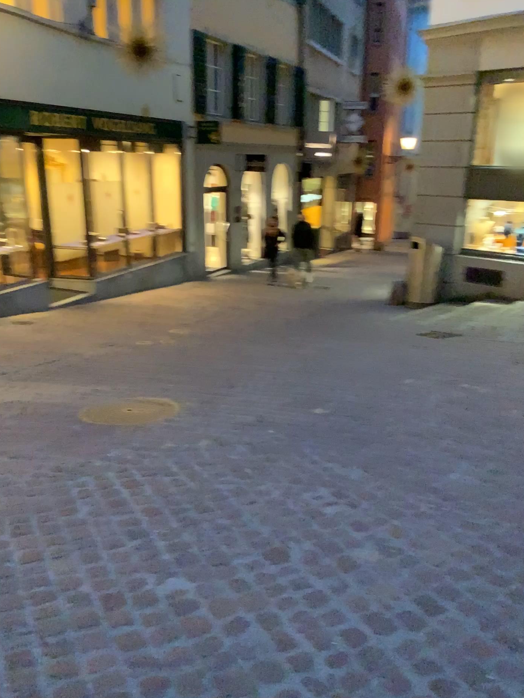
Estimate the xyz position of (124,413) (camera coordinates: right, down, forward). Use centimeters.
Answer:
(-93, 44, 402)

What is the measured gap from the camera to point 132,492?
9.27 ft

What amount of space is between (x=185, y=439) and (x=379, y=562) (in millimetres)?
1567

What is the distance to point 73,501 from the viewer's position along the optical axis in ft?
8.95

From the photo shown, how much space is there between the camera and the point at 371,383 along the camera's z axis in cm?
474

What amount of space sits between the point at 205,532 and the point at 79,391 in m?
2.45

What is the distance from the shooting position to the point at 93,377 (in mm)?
4989

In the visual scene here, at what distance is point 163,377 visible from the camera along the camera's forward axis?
4.94m

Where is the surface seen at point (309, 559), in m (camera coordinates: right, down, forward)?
(0.18, 0.81, 2.29)

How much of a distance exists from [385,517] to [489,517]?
46 cm

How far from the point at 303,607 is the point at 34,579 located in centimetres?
97

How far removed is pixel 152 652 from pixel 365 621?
0.68 m

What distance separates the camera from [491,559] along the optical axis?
2309 millimetres

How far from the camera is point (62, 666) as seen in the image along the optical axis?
1733 mm

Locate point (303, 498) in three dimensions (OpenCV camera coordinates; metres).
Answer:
(0.20, 0.70, 2.80)

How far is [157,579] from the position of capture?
7.07 ft

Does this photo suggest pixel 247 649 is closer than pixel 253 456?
Yes

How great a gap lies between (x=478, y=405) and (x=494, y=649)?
2525mm

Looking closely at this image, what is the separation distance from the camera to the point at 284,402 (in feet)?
13.8
